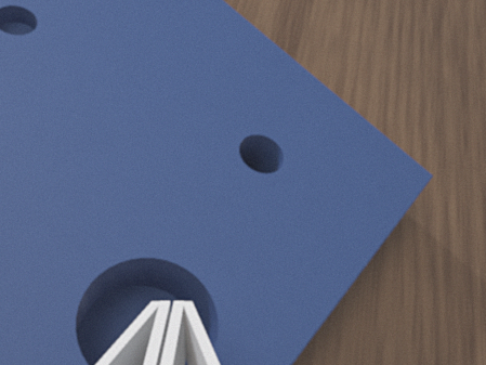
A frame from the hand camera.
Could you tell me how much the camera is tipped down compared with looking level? 53 deg
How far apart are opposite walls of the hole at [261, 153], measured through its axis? 1.5 cm
